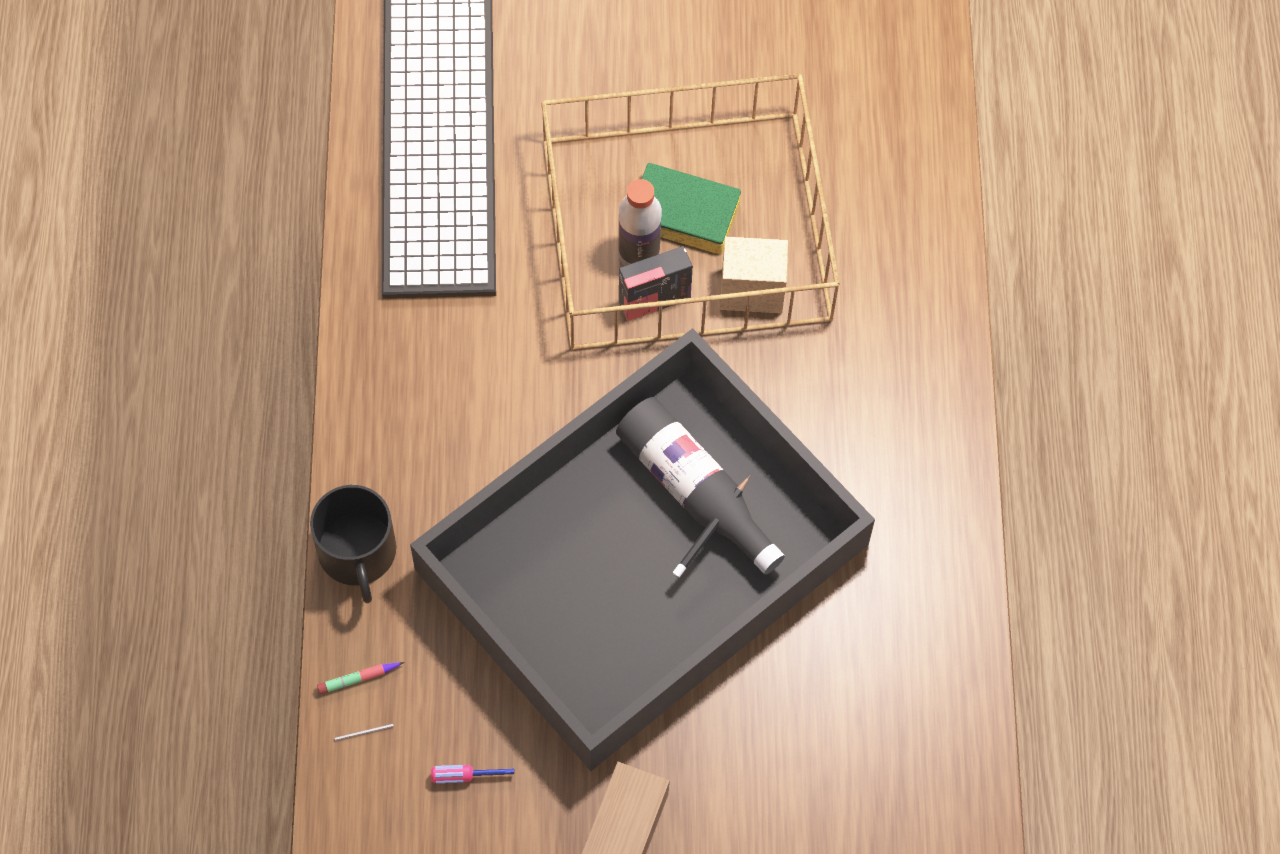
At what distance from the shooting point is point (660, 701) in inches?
109.05

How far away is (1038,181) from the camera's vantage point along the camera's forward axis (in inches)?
157.37

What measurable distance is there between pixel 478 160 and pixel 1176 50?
147.6 cm

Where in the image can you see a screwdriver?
[462,773]

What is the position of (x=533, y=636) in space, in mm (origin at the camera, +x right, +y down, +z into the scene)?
(-115, 227, 2845)

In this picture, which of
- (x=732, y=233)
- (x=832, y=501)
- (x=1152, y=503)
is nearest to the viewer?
(x=832, y=501)

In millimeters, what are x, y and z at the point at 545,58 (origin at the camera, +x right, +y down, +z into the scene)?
(-113, -441, 3147)

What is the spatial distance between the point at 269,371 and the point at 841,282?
3.716 ft

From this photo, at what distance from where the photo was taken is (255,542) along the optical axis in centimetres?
374.1

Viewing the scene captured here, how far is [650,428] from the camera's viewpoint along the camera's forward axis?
288.3 cm

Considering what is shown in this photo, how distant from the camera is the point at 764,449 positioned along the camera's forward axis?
293.9 centimetres

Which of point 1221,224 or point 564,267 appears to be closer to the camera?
point 564,267

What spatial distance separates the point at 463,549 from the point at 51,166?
1407 mm

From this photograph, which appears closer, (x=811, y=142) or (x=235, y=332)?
(x=811, y=142)

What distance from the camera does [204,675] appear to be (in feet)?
12.004

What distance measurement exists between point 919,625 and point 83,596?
1378 mm

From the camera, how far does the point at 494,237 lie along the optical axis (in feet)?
9.951

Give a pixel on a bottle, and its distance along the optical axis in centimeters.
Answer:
(639,223), 293.3 centimeters

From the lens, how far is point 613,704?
2.815 metres
